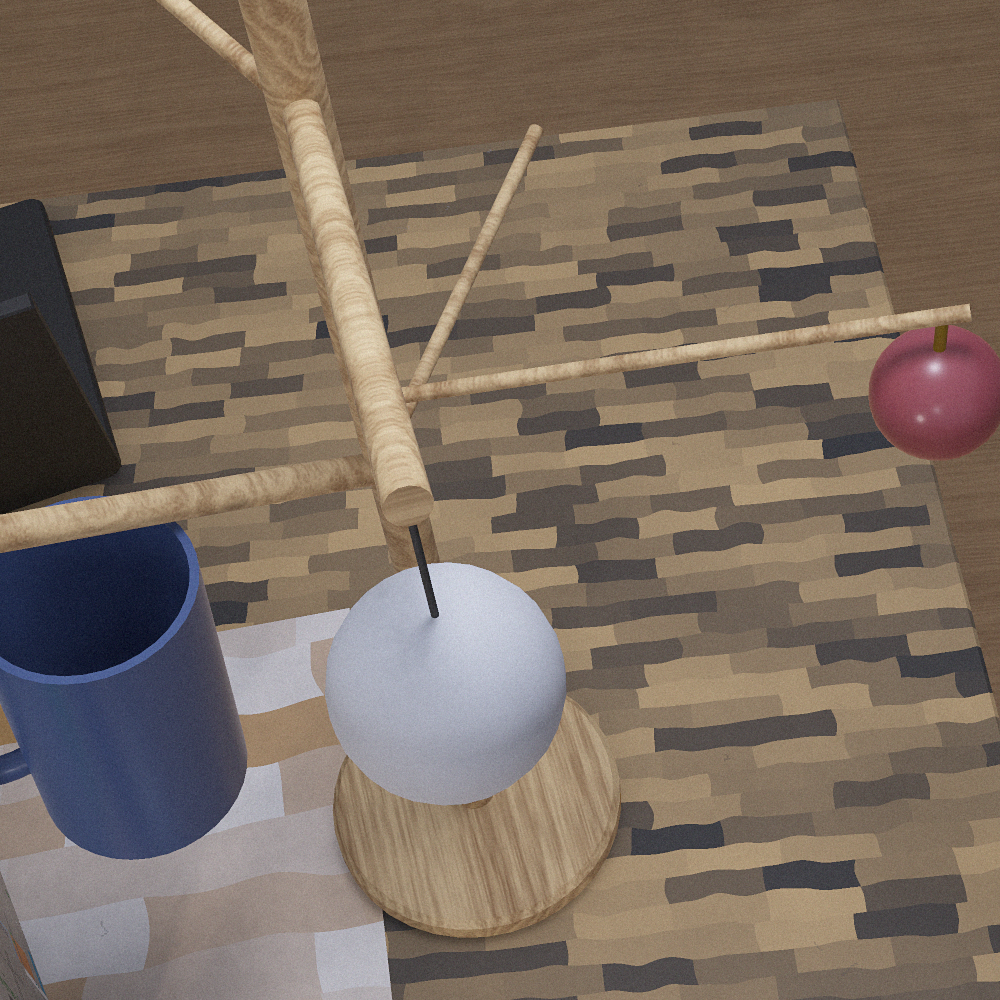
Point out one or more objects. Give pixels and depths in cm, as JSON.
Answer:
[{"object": "ball", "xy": [936, 394], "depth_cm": 56.1}]

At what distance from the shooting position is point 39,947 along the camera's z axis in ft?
2.64

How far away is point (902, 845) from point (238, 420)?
0.41 m

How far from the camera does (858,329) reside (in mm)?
558

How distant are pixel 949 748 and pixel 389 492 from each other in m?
0.51

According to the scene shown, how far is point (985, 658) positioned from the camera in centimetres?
157.4

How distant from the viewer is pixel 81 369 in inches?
39.37

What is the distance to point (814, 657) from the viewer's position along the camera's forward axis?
0.85 m

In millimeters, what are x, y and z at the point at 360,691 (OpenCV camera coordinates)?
(-31, 43, 415)

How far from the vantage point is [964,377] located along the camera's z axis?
0.56 metres

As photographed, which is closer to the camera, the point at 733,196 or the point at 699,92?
the point at 733,196

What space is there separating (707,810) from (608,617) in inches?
4.41

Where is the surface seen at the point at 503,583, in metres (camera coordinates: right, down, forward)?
(0.001, 0.019, 0.430)

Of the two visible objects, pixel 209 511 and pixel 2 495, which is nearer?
pixel 209 511

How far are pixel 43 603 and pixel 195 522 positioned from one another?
32.0 cm

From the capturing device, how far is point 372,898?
2.605ft

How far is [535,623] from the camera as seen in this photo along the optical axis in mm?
424

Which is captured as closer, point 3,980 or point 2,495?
point 3,980
